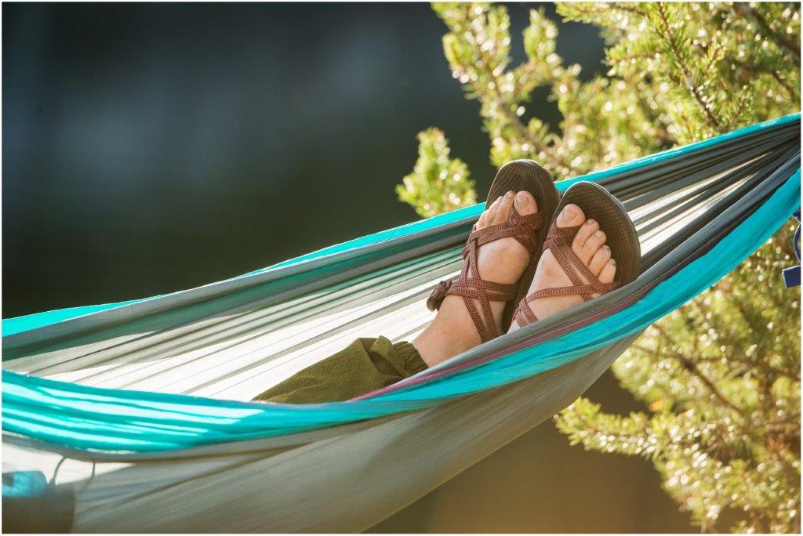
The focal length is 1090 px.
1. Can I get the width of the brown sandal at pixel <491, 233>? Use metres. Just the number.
0.10
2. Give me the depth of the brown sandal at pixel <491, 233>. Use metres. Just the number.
1.39
